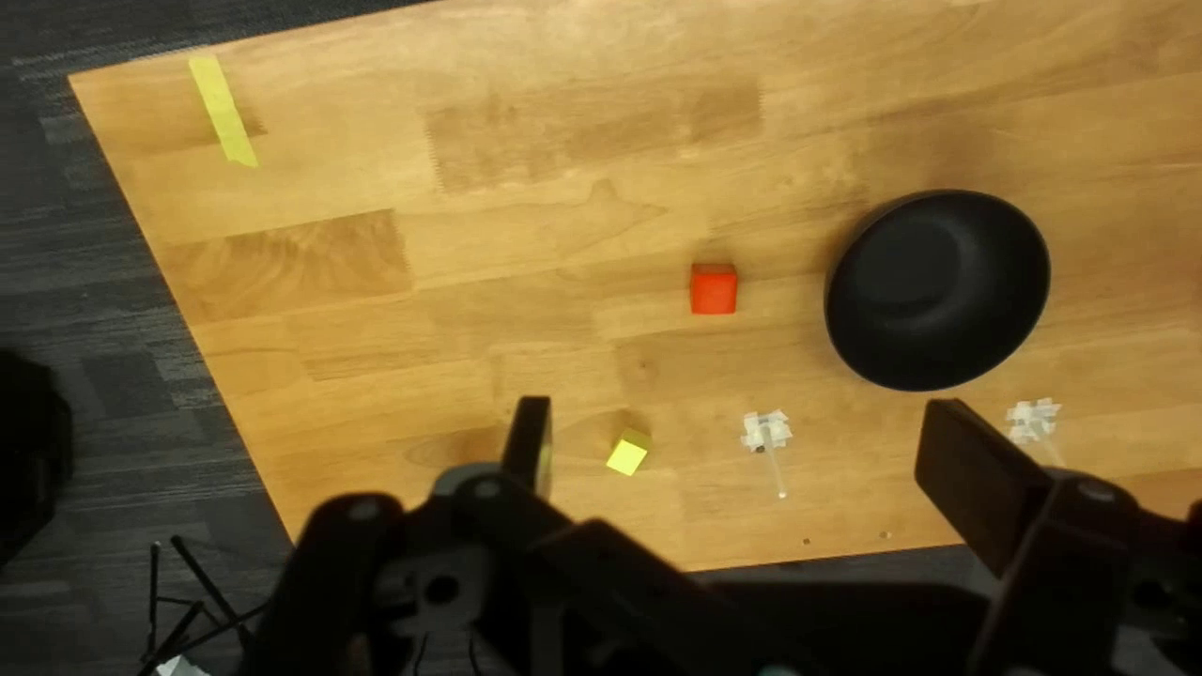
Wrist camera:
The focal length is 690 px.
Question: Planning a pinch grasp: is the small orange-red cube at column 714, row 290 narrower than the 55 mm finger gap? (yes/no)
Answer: Yes.

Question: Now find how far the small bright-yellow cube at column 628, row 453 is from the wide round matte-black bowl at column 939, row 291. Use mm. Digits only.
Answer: 317

